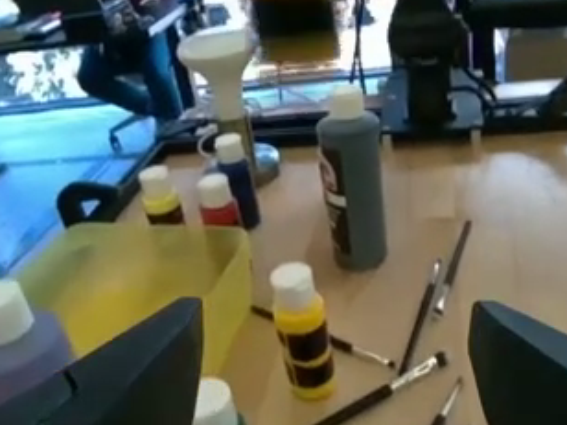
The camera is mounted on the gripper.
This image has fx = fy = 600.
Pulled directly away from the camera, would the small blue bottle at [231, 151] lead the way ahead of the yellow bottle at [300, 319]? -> yes
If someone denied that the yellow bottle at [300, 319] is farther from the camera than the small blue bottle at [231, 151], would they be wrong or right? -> right
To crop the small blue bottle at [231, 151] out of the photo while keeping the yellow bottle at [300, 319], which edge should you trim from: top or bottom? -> top
